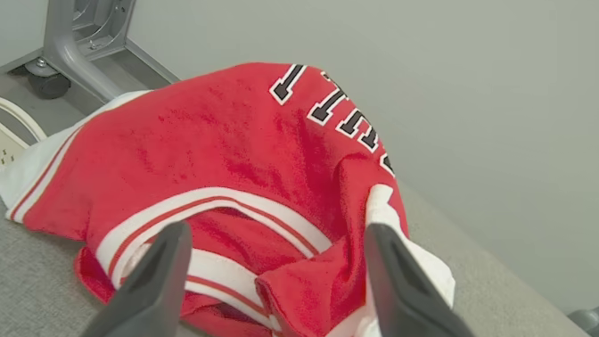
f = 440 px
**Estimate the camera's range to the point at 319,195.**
It's 25.5 centimetres away.

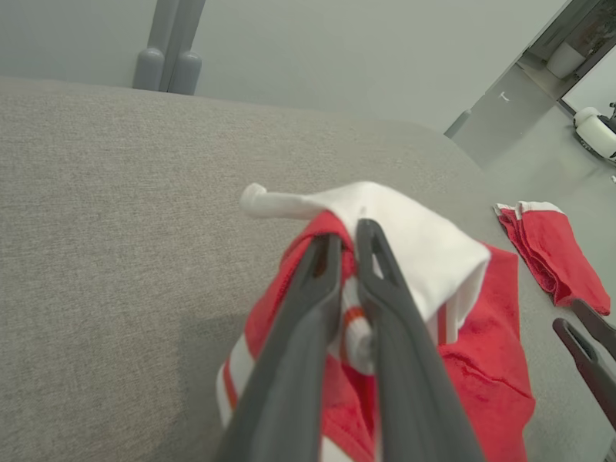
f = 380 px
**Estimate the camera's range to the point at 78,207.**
It's 23.9 centimetres away.

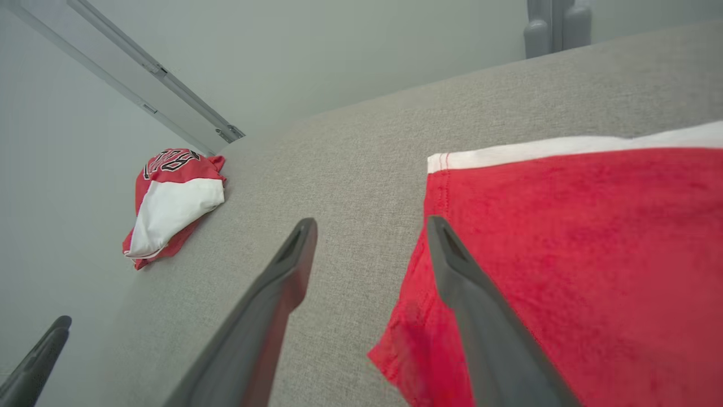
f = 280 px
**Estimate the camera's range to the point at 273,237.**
It's 31.1 centimetres away.

